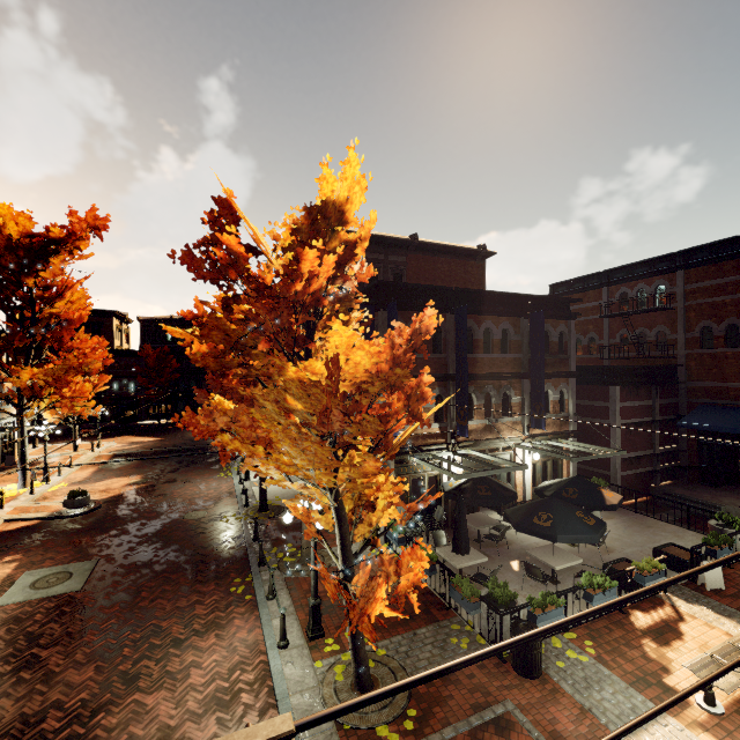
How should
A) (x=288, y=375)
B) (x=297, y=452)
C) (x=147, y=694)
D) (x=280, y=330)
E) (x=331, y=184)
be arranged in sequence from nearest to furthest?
(x=288, y=375)
(x=297, y=452)
(x=280, y=330)
(x=331, y=184)
(x=147, y=694)

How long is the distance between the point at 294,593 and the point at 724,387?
2126cm

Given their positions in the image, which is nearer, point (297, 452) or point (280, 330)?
point (297, 452)

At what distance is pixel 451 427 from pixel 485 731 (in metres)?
9.46

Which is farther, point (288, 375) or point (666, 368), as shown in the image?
point (666, 368)

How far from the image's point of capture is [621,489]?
58.6ft

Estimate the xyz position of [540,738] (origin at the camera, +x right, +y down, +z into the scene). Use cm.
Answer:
(299, 646, 649)

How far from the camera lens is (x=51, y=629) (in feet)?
31.6

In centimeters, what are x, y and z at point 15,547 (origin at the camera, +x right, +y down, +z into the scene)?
(-1365, 684, 1425)

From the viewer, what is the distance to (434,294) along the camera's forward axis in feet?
48.8

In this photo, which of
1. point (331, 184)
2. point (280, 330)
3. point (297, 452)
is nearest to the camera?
point (297, 452)

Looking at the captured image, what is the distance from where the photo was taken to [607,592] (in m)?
9.21

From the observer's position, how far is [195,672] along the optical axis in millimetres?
8188

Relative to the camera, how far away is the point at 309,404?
19.1 feet

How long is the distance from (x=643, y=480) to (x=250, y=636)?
19106 mm

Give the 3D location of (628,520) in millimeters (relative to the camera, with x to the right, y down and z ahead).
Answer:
(10924, 6378, 15641)

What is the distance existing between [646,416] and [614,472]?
3.56 meters

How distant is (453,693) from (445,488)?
6.86 meters

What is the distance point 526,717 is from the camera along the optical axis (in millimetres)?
6906

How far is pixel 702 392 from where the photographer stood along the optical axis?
732 inches

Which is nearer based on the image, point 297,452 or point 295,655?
point 297,452

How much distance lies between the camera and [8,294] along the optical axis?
1961 cm

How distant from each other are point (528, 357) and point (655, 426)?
26.6ft
